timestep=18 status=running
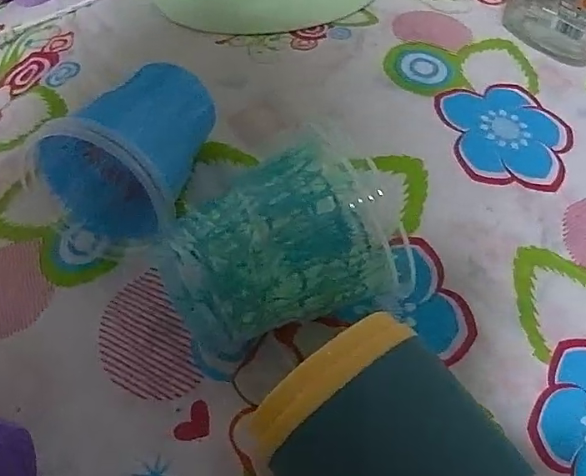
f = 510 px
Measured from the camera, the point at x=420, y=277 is 22.6 cm away.
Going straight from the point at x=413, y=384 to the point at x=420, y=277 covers 8.9 cm.
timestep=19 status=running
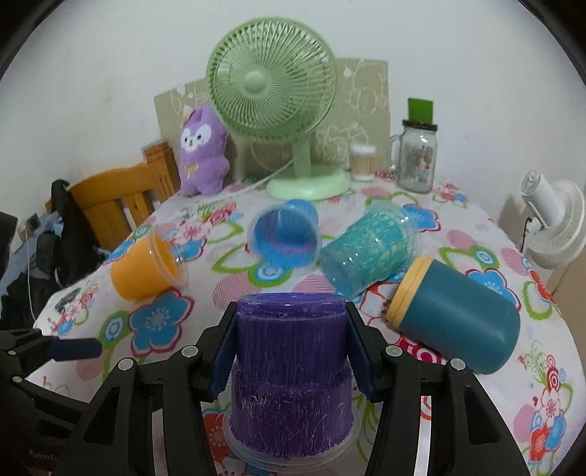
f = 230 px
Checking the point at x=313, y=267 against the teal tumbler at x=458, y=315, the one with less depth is the teal tumbler at x=458, y=315.
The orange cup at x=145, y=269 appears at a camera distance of 20.2 cm.
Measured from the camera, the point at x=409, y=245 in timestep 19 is 18.4 cm away.
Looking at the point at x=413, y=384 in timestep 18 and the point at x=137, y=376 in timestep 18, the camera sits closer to the point at x=413, y=384 in timestep 18.
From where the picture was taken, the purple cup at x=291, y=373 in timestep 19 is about 7.6 cm away.
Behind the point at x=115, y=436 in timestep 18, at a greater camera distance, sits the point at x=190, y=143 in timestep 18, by 4.3 cm.
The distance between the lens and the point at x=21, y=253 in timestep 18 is 24.4 cm.
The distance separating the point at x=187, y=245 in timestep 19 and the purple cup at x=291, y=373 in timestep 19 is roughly 29.4 cm.
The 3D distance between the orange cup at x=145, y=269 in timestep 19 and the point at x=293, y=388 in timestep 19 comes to 20.5 cm.
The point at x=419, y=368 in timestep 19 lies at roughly 6.1 cm from the camera.
